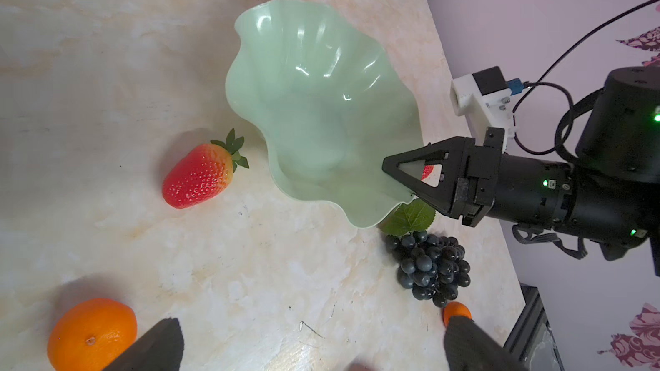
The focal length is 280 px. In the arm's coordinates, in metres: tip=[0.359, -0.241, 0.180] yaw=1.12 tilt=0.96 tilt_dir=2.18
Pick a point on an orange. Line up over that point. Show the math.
Orange: pixel (92, 338)
Spot straight below the gripper: (187, 303)
Gap right in the picture ≈ -0.057 m
Gap up in the picture ≈ -0.012 m
Picture right, in the arm's axes = (cos(yaw), sin(yaw)) = (cos(1.12), sin(1.12)) = (0.436, 0.900)
Picture up, in the arm's axes = (-sin(yaw), cos(yaw)) = (-0.900, 0.436)
Move = gap right * picture right + gap up * picture up = -0.057 * (0.436, 0.900) + (-0.012) * (-0.900, 0.436) = (-0.014, -0.057) m
Goal = tip + move = (0.359, -0.241) + (-0.014, -0.057) = (0.345, -0.298) m
Length of the move = sqrt((-0.014)^2 + (-0.057)^2) = 0.059 m
Lined up before moving (within 0.02 m)? 0.059 >= 0.02, so no
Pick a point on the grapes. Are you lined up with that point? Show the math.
Grapes: pixel (426, 265)
Spot straight below the gripper: (187, 303)
Gap right in the picture ≈ 0.249 m
Gap up in the picture ≈ 0.029 m
Picture right, in the arm's axes = (cos(yaw), sin(yaw)) = (cos(1.12), sin(1.12)) = (0.436, 0.900)
Picture up, in the arm's axes = (-sin(yaw), cos(yaw)) = (-0.900, 0.436)
Move = gap right * picture right + gap up * picture up = 0.249 * (0.436, 0.900) + 0.029 * (-0.900, 0.436) = (0.082, 0.237) m
Goal = tip + move = (0.359, -0.241) + (0.082, 0.237) = (0.441, -0.004) m
Length of the move = sqrt(0.082^2 + 0.237^2) = 0.251 m
Lined up (within 0.02 m)? 0.251 >= 0.02, so no
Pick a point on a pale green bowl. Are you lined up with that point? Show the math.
Pale green bowl: pixel (318, 111)
Spot straight below the gripper: (187, 303)
Gap right in the picture ≈ 0.124 m
Gap up in the picture ≈ 0.199 m
Picture right, in the arm's axes = (cos(yaw), sin(yaw)) = (cos(1.12), sin(1.12)) = (0.436, 0.900)
Picture up, in the arm's axes = (-sin(yaw), cos(yaw)) = (-0.900, 0.436)
Move = gap right * picture right + gap up * picture up = 0.124 * (0.436, 0.900) + 0.199 * (-0.900, 0.436) = (-0.125, 0.198) m
Goal = tip + move = (0.359, -0.241) + (-0.125, 0.198) = (0.234, -0.043) m
Length of the move = sqrt((-0.125)^2 + 0.198^2) = 0.234 m
Lined up (within 0.02 m)? 0.234 >= 0.02, so no
